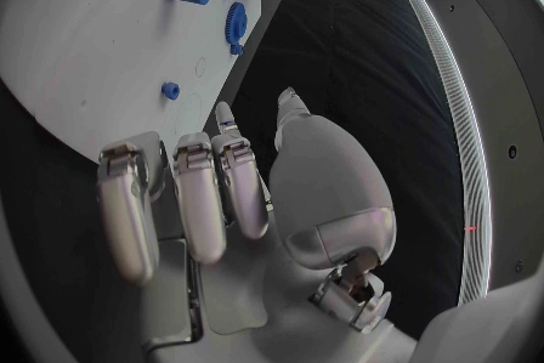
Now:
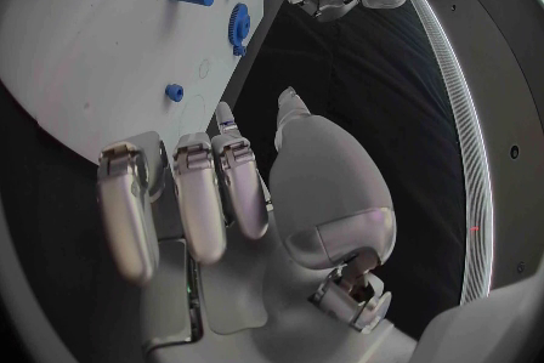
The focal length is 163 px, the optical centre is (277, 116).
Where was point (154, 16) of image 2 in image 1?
[151, 15]
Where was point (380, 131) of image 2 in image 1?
[378, 131]
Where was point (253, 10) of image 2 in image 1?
[250, 9]
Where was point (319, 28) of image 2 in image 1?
[317, 27]
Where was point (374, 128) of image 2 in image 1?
[372, 127]
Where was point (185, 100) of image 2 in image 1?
[181, 98]
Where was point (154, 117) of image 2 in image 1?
[151, 114]
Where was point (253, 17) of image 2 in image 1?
[250, 16]
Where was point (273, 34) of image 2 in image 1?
[271, 33]
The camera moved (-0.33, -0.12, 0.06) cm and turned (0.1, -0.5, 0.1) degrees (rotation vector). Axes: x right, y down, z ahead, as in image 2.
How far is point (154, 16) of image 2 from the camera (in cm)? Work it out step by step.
In image 1: (151, 15)
Lens distortion: too large to triangulate
Estimated depth ≈ 9.4 cm
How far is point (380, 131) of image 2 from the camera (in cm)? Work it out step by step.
In image 1: (378, 131)
Lens distortion: too large to triangulate
Estimated depth ≈ 80.7 cm
